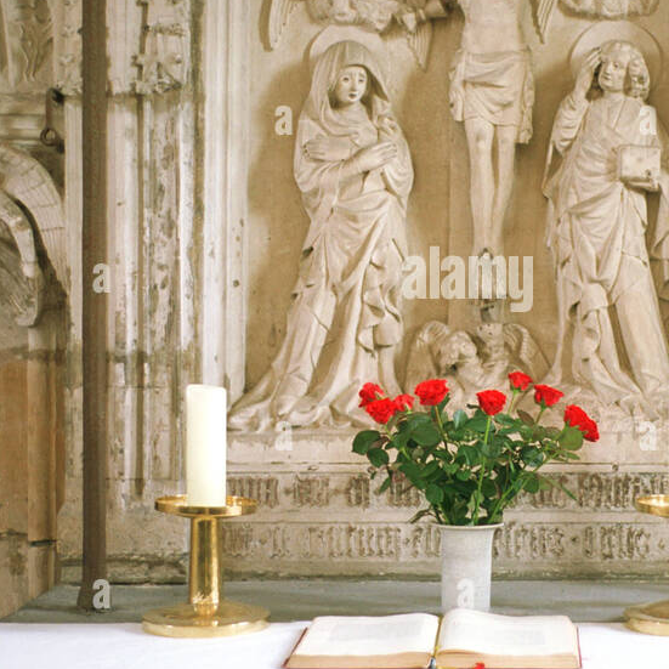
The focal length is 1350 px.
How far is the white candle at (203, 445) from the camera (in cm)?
333.0
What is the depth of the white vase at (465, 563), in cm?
350.0
